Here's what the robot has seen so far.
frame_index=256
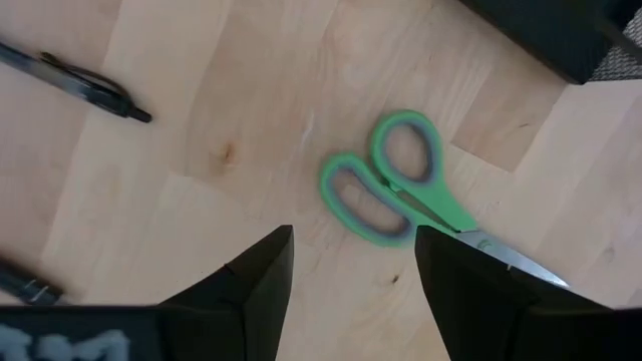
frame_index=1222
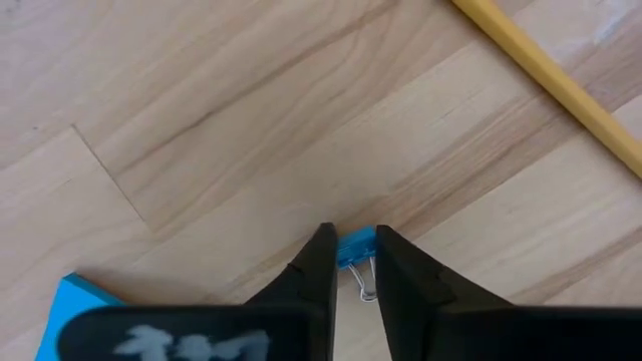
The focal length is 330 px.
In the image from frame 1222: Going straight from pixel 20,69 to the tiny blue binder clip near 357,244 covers 10.8 cm.
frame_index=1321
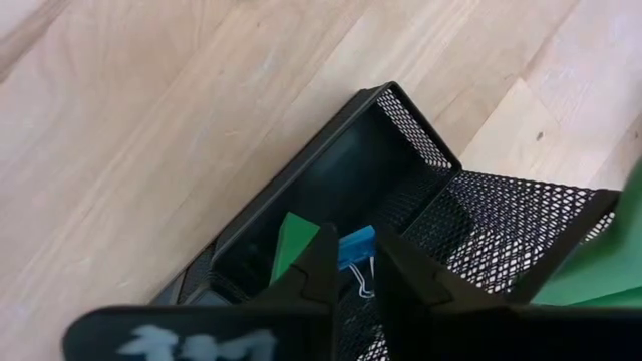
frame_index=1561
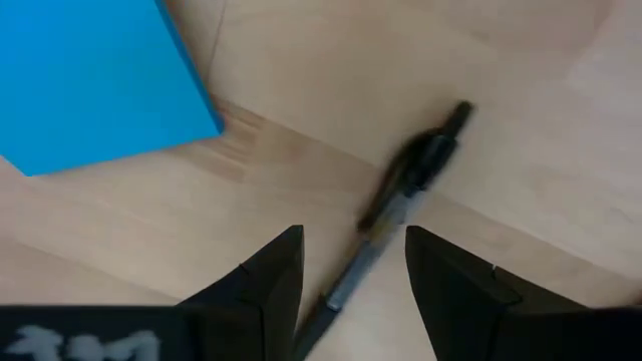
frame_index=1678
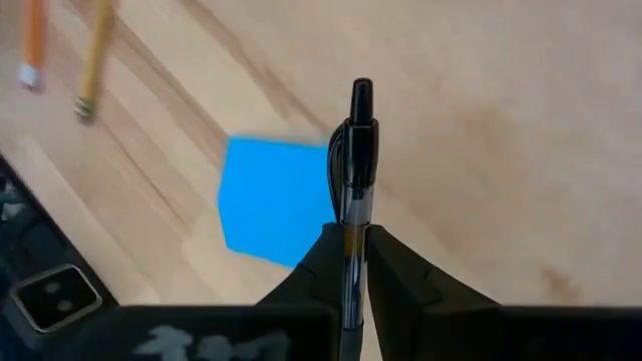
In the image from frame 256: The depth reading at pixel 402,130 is 18.4 cm.
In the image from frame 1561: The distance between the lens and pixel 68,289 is 15.0 cm.
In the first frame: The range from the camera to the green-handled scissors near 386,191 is 18.3 cm.
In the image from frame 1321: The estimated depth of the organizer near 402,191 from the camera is 17.4 cm.
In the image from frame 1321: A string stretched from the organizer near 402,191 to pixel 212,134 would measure 10.0 cm.
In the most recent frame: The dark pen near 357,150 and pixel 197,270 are 18.3 cm apart.
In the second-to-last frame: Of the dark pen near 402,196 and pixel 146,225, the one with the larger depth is pixel 146,225.
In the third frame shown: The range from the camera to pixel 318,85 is 15.8 cm.
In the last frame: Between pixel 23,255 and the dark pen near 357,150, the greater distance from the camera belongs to pixel 23,255.
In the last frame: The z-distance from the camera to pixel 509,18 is 13.6 cm.
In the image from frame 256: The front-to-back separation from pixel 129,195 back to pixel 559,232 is 3.9 cm.
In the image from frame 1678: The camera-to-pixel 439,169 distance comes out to 15.6 cm.
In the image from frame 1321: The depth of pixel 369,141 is 16.7 cm.
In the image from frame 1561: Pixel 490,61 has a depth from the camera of 9.3 cm.
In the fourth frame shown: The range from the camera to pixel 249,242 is 12.9 cm.
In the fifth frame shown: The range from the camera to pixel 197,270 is 22.8 cm.
